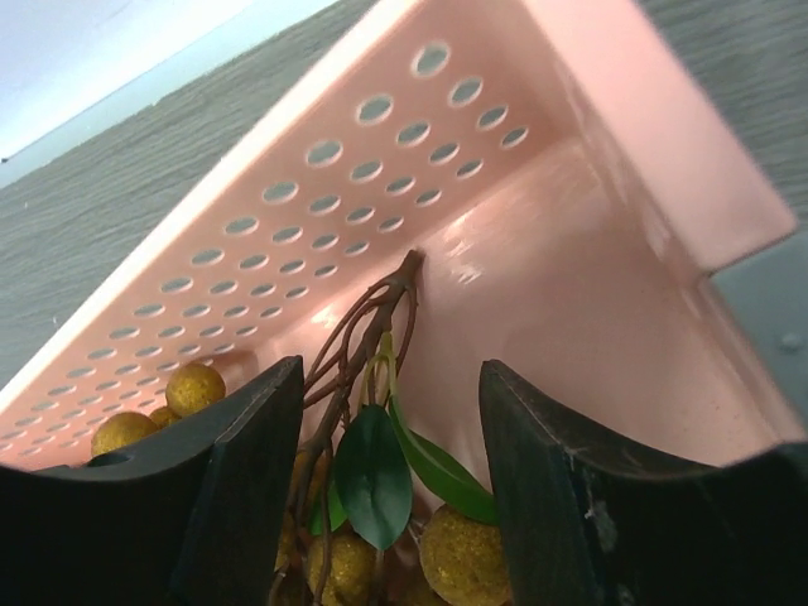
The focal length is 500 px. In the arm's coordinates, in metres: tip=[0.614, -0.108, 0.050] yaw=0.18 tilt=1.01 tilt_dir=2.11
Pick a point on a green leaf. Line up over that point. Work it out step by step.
Green leaf: pixel (371, 470)
Where the gripper would land: (428, 363)
Gap right in the image ≈ 0.002 m
Gap up in the image ≈ -0.026 m
Image right, in the arm's axes = (cos(yaw), sin(yaw)) = (cos(0.18), sin(0.18)) = (0.984, 0.179)
Image up, in the arm's axes = (-sin(yaw), cos(yaw)) = (-0.179, 0.984)
Move = gap right × image right + gap up × image up = 0.002 × (0.984, 0.179) + (-0.026) × (-0.179, 0.984) = (0.007, -0.025) m
New position = tip + move = (0.614, -0.108) + (0.007, -0.025) = (0.621, -0.133) m
Length of the move = √(0.007² + (-0.025)²) = 0.026 m
Lined up already (within 0.02 m)? 0.026 ≥ 0.02, so no
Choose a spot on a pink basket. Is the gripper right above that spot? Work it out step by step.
Pink basket: pixel (532, 145)
Where the gripper would land: (428, 363)
Gap right in the image ≈ 0.040 m
Gap up in the image ≈ 0.065 m
Image right, in the arm's axes = (cos(yaw), sin(yaw)) = (cos(0.18), sin(0.18)) = (0.984, 0.179)
Image up, in the arm's axes = (-sin(yaw), cos(yaw)) = (-0.179, 0.984)
Move = gap right × image right + gap up × image up = 0.040 × (0.984, 0.179) + 0.065 × (-0.179, 0.984) = (0.028, 0.071) m
New position = tip + move = (0.614, -0.108) + (0.028, 0.071) = (0.642, -0.037) m
Length of the move = √(0.028² + 0.071²) = 0.076 m
Lined up (within 0.02 m)? 0.076 ≥ 0.02, so no
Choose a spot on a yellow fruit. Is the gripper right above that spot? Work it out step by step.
Yellow fruit: pixel (195, 385)
Where the gripper would land: (428, 363)
Gap right in the image ≈ -0.074 m
Gap up in the image ≈ -0.008 m
Image right, in the arm's axes = (cos(yaw), sin(yaw)) = (cos(0.18), sin(0.18)) = (0.984, 0.179)
Image up, in the arm's axes = (-sin(yaw), cos(yaw)) = (-0.179, 0.984)
Move = gap right × image right + gap up × image up = -0.074 × (0.984, 0.179) + (-0.008) × (-0.179, 0.984) = (-0.071, -0.021) m
New position = tip + move = (0.614, -0.108) + (-0.071, -0.021) = (0.543, -0.129) m
Length of the move = √((-0.071)² + (-0.021)²) = 0.074 m
Lined up (within 0.02 m)? 0.074 ≥ 0.02, so no
